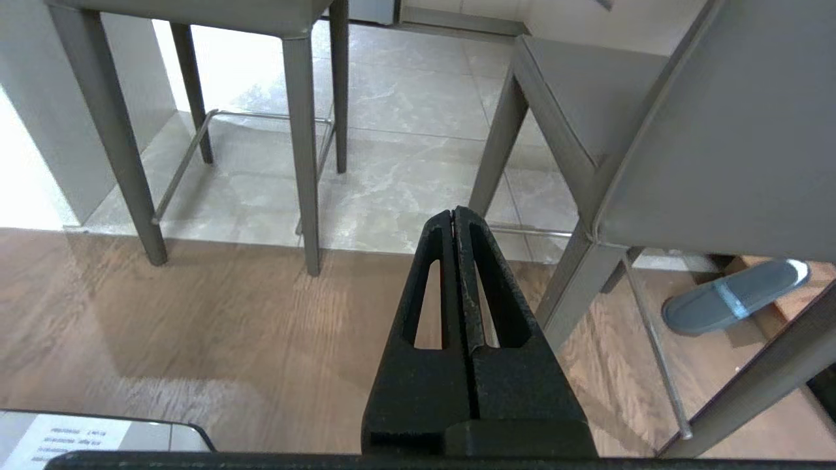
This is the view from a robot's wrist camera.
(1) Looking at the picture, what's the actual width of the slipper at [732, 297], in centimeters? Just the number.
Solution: 10.4
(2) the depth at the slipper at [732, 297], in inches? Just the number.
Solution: 37.9
